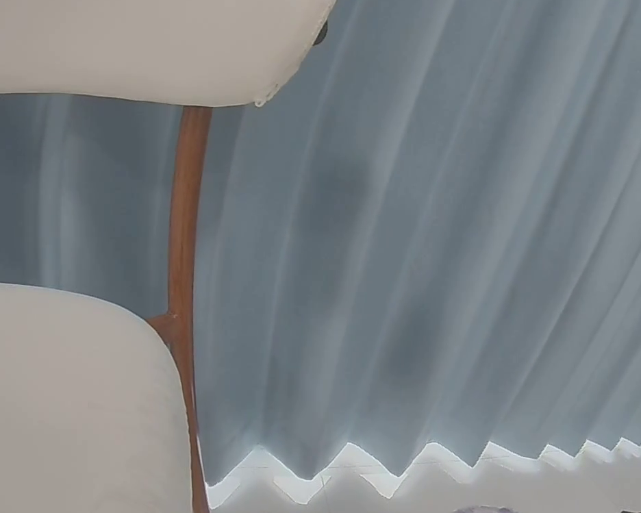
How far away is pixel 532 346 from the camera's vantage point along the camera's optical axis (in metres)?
0.606

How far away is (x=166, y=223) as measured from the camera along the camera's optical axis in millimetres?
528

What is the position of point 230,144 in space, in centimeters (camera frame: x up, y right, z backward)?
(13.0, -10.7, -43.3)

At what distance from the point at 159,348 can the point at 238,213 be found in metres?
0.225

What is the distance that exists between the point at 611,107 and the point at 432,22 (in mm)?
386

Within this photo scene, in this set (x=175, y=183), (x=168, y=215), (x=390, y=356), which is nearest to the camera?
(x=175, y=183)

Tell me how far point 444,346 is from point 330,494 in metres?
0.383

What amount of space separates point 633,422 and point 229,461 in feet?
3.895

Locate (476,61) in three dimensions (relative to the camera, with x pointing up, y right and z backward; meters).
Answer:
(0.310, 0.211, -0.493)

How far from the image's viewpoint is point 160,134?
0.488m

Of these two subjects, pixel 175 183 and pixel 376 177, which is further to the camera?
pixel 376 177

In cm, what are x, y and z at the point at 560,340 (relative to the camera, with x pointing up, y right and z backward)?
(-16.8, 51.7, -64.0)

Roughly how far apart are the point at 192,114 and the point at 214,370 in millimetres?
344

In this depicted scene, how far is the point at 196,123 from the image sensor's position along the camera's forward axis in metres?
0.342

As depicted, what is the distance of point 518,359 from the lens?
624mm

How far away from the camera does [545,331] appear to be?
59.1cm

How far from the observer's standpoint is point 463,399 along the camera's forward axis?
0.703m

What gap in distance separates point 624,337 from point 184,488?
940 mm

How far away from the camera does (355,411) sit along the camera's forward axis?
2.202ft

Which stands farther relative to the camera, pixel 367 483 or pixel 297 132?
pixel 367 483

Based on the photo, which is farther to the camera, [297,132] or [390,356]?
[390,356]

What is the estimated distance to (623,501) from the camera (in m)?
0.580

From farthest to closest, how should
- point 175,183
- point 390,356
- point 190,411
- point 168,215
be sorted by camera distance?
point 390,356, point 168,215, point 190,411, point 175,183
